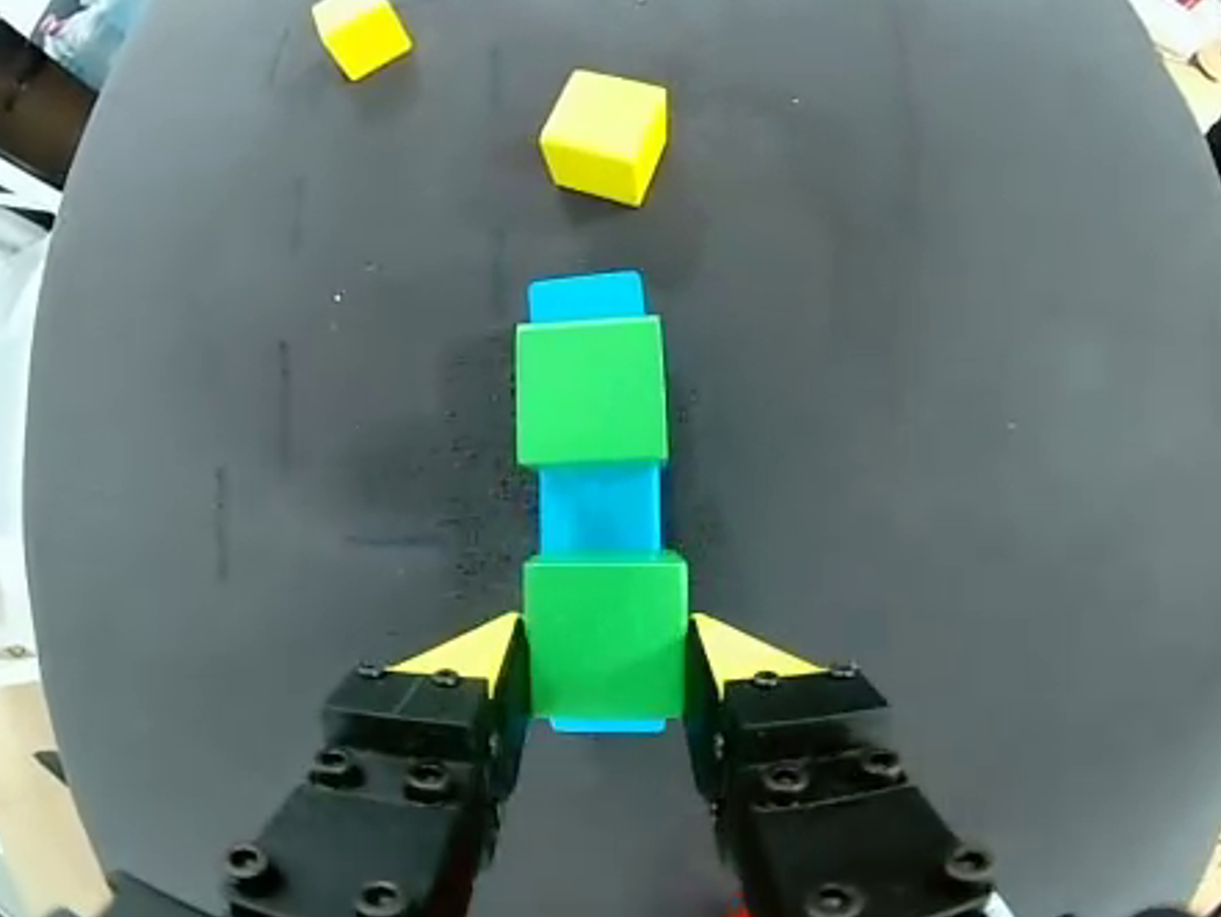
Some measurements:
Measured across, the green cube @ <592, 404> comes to 0.030 m.
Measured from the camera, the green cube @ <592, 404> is 0.118 m away.
